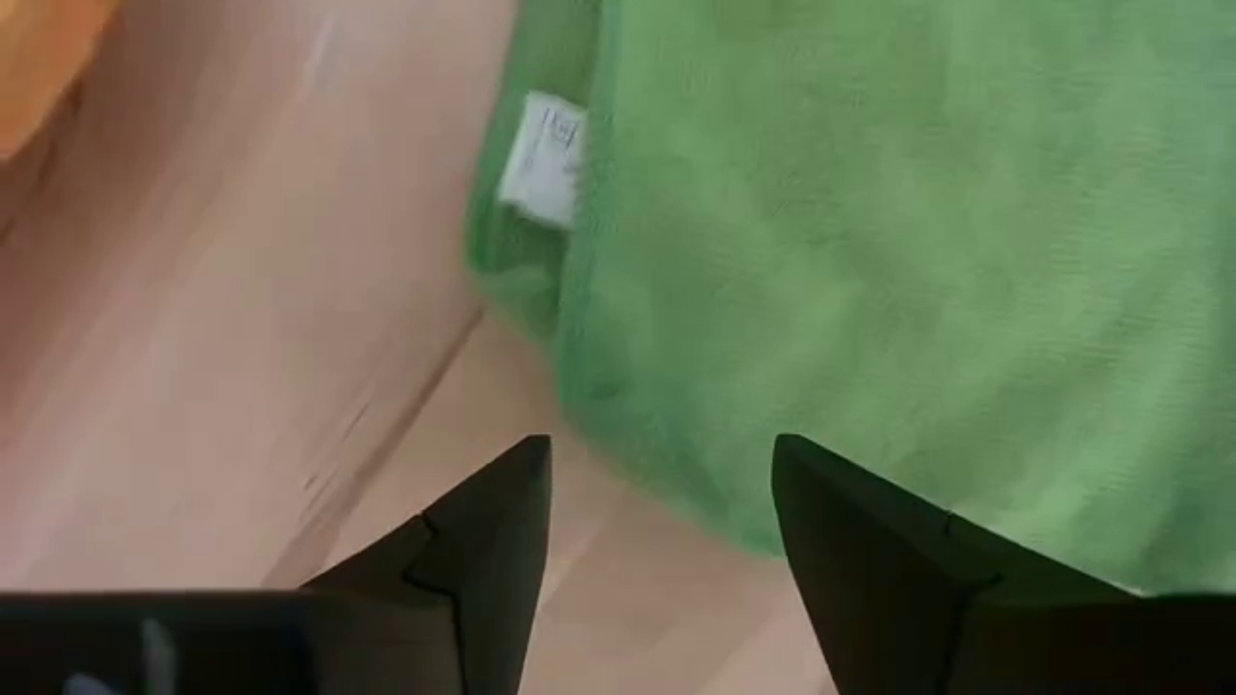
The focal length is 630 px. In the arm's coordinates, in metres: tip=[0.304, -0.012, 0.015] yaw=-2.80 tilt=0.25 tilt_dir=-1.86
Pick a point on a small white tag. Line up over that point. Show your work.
Small white tag: pixel (547, 151)
Spot straight below the gripper: (649, 421)
Offset right in the image ~ -0.021 m
Offset up in the image ~ 0.054 m
Image right, in the arm's axes = (cos(yaw), sin(yaw)) = (cos(-2.80), sin(-2.80)) = (-0.942, -0.335)
Image up, in the arm's axes = (-sin(yaw), cos(yaw)) = (0.335, -0.942)
Move = offset right * image right + offset up * image up = -0.021 * (-0.942, -0.335) + 0.054 * (0.335, -0.942) = (0.038, -0.044) m
New position = tip + move = (0.304, -0.012) + (0.038, -0.044) = (0.342, -0.056) m
Length of the move = sqrt(0.038**2 + (-0.044)**2) = 0.058 m
Lined up to begin with (within 0.02 m)? 0.058 >= 0.02, so no
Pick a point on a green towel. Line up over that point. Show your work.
Green towel: pixel (891, 261)
Spot straight below the gripper: (649, 421)
Offset right in the image ~ 0.051 m
Offset up in the image ~ 0.034 m
Image right, in the arm's axes = (cos(yaw), sin(yaw)) = (cos(-2.80), sin(-2.80)) = (-0.942, -0.335)
Image up, in the arm's axes = (-sin(yaw), cos(yaw)) = (0.335, -0.942)
Move = offset right * image right + offset up * image up = 0.051 * (-0.942, -0.335) + 0.034 * (0.335, -0.942) = (-0.037, -0.049) m
New position = tip + move = (0.304, -0.012) + (-0.037, -0.049) = (0.267, -0.061) m
Length of the move = sqrt((-0.037)**2 + (-0.049)**2) = 0.061 m
Lined up to begin with (within 0.02 m)? 0.061 >= 0.02, so no
